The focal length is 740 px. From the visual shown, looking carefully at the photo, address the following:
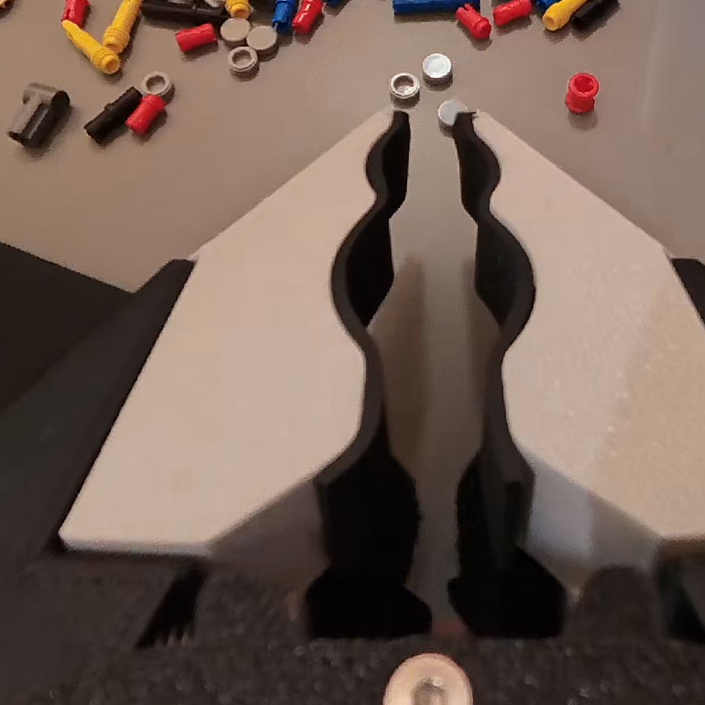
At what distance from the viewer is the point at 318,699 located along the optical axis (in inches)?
2.23

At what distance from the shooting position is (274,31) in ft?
0.61

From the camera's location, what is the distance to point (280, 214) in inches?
4.11

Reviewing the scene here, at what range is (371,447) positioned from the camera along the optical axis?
0.251 feet

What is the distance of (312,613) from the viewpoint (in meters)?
0.15

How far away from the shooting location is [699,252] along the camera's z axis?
0.524ft

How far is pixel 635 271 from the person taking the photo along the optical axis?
0.09m

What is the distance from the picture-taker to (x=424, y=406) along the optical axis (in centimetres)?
16.0

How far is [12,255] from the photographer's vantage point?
16.7 centimetres
